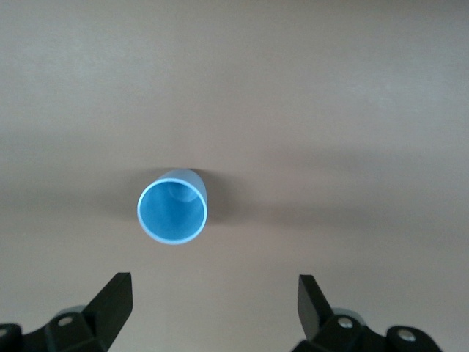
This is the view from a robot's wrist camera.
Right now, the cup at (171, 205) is 26 cm from the gripper tips.
